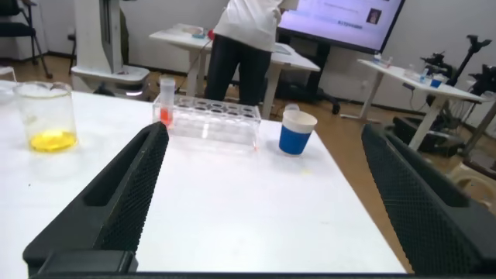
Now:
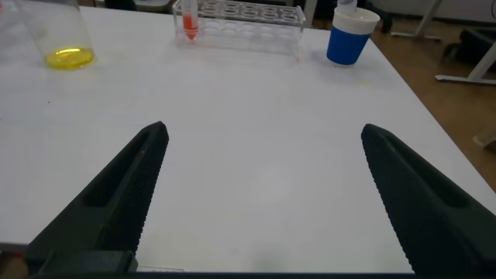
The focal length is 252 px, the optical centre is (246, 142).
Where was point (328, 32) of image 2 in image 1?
[280, 125]
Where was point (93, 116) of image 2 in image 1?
[71, 199]
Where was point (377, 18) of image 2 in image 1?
[315, 122]
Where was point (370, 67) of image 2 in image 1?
[313, 157]
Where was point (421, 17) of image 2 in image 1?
[362, 103]
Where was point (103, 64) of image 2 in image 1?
[83, 147]
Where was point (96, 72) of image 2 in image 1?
[76, 155]
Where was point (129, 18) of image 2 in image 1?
[111, 103]
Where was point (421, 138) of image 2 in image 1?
[351, 220]
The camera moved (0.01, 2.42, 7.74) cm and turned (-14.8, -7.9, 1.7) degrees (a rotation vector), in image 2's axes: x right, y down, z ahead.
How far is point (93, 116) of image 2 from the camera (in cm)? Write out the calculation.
In image 1: (71, 199)
Lens distortion: small
Without the rotation = (71, 199) rotated by (14.8, 7.9, -1.7) degrees = (122, 135)
Shift in x = 122 - 93 = 29 px
Pixels from centre = 122 - 246 = -124 px
Depth = (focal length * move right - pixels from centre * move ahead) / shift = (252 * 0.01 - (-124) * 7.74) / 29 = (2.52 - (-959.76)) / 29 = 962.28 / 29 = 33.2 cm
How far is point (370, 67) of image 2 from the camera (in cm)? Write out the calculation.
In image 1: (313, 157)
Lens distortion: small
Without the rotation = (313, 157) rotated by (14.8, 7.9, -1.7) degrees = (353, 88)
Shift in y = 88 - 67 = 21 px
Pixels from centre = 88 - 142 = -54 px
Depth = (focal length * move down - pixels from centre * move ahead) / shift = (252 * 2.42 - (-54) * 7.74) / 21 = (609.84 - (-417.96)) / 21 = 1027.8 / 21 = 48.9 cm
